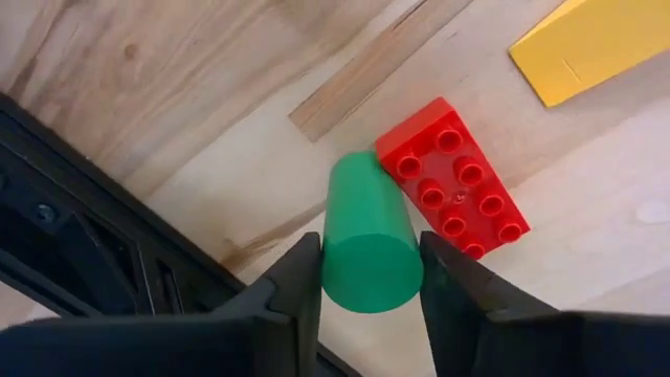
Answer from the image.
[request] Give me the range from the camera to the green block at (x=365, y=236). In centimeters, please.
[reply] 8.7 cm
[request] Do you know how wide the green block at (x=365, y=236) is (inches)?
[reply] 1.0 in
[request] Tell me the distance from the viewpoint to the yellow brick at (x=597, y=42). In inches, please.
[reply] 4.3 in
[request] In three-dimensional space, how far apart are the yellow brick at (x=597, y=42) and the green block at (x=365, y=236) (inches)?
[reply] 4.0 in
